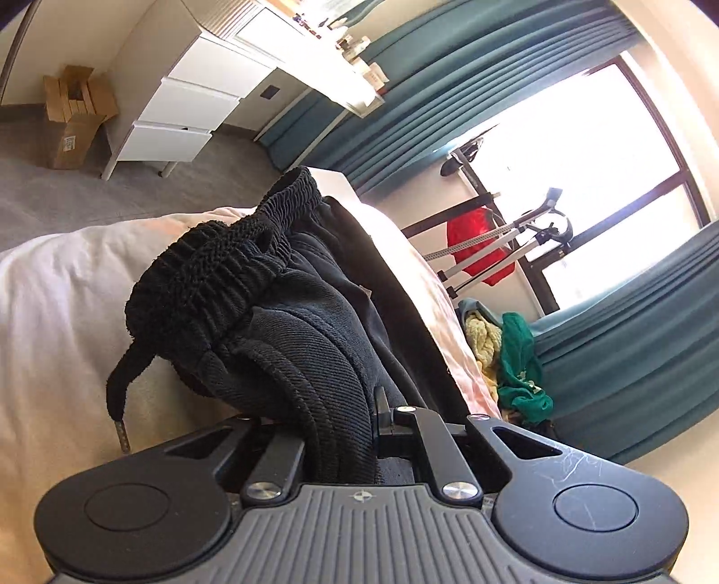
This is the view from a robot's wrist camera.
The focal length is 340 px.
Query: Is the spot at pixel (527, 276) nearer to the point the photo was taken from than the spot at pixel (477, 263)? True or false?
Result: False
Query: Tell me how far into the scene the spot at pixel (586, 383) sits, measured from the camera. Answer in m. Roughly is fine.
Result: Roughly 1.6 m.
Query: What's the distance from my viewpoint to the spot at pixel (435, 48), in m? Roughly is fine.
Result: It's roughly 1.4 m from the lens.
